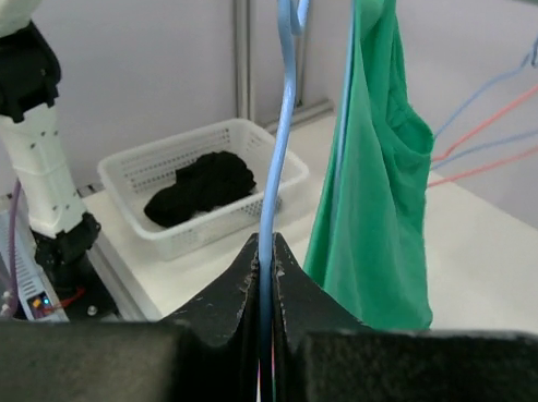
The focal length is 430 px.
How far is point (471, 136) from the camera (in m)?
0.912
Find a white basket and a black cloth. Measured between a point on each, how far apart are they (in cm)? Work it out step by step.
White basket: at (136, 172), depth ≈ 87.7 cm
Black cloth: at (218, 178), depth ≈ 80.5 cm
Gap across the image ≈ 17.9 cm
Depth gap = 87.7 − 80.5 = 7.2 cm
Straight-line distance = √(gap across the image² + depth gap²) = √(17.9² + 7.2²) = 19.3 cm
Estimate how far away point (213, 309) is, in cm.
8.2
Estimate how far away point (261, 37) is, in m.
1.105
